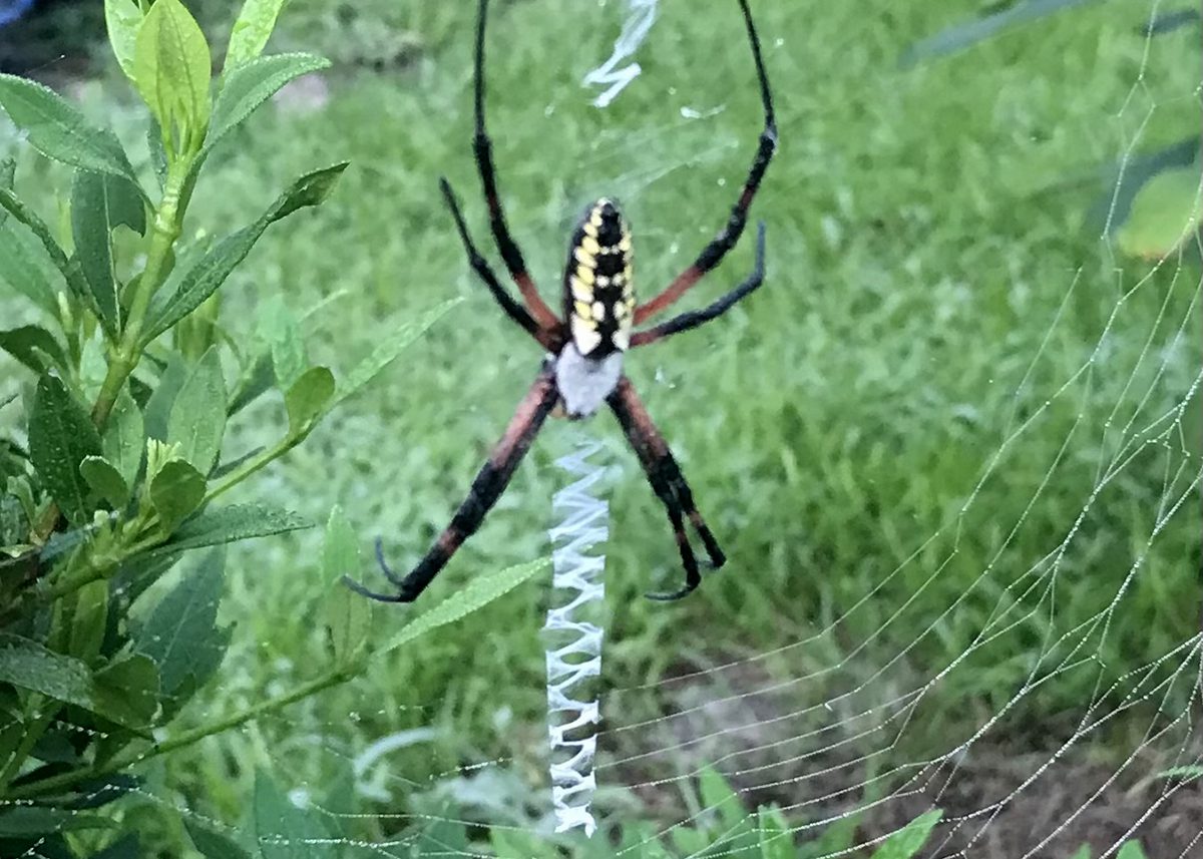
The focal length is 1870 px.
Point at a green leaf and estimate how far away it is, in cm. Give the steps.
Location: (241, 248)
Opposite edges: (144, 340), (344, 161)
Span in pixels = √((344 − 144)² + (340 − 161)²) = 268 px
Real span ≈ 3.4 cm
Distance = focal length × real span ÷ span in pixels = 1870 × 3.4 ÷ 268 = 23.7 cm
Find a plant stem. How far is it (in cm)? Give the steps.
Location: (138, 314)
Opposite edges: (44, 541), (188, 159)
Span in pixels = √((188 − 44)² + (541 − 159)²) = 408 px
Real span ≈ 5.2 cm
Distance = focal length × real span ÷ span in pixels = 1870 × 5.2 ÷ 408 = 23.8 cm
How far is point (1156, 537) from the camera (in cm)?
34.9
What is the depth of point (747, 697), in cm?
34.1
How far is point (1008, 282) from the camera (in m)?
0.325
